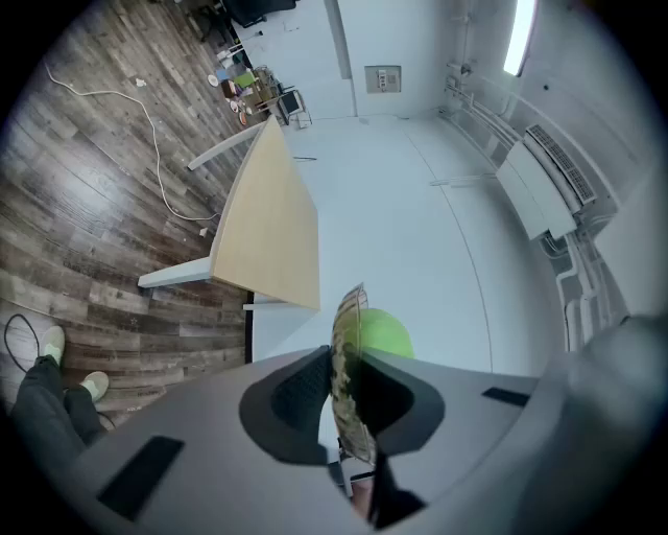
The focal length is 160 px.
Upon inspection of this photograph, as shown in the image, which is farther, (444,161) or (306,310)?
(444,161)

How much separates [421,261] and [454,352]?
0.787 metres

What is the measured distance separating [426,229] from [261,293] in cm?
141.2

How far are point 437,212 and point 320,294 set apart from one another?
53.27 inches

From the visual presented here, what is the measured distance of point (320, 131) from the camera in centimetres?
210.2

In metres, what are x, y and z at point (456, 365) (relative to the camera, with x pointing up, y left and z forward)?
(-0.757, -0.949, 0.930)

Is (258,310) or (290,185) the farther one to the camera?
(258,310)

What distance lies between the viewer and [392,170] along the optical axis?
1.586 meters

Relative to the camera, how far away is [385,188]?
152.0 cm

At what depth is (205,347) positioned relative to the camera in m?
0.864

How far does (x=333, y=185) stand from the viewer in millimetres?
1660

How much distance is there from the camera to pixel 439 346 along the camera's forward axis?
1.005m

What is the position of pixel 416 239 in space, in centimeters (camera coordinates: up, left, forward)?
(25.1, -72.5, 128.8)

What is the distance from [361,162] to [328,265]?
4.525 feet

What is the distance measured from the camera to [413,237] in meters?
1.299

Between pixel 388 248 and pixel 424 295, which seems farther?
pixel 388 248

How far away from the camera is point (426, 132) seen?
1.734 metres
